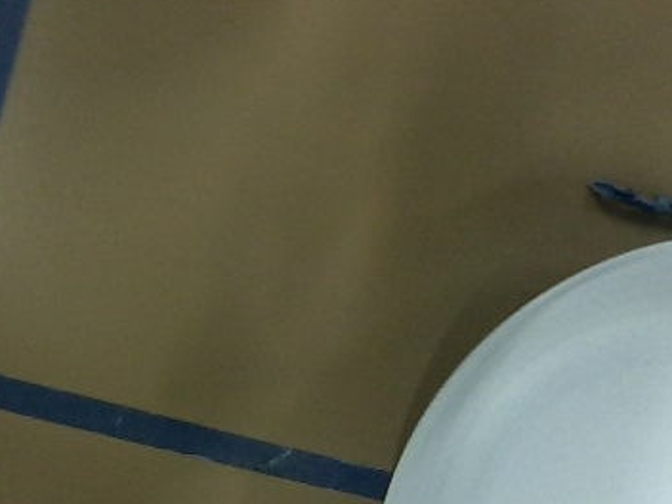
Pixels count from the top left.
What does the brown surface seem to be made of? It looks like cardboard or heavy brown paper.
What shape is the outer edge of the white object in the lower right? Its visible edge is a smooth curve, as if it were round.
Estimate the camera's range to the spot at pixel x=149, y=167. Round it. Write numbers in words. twenty-five centimetres
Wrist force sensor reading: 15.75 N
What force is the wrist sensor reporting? The wrist sensor is reporting 15.75 N.
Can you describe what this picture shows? A brown surface marked with strips of blue tape, with part of a white plate at the lower right and a small dark blue twisted piece near the right edge.
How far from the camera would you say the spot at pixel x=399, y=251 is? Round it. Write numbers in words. twenty-eight centimetres
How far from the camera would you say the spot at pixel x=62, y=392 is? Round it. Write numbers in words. twenty-six centimetres
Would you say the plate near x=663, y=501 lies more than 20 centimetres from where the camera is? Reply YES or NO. YES
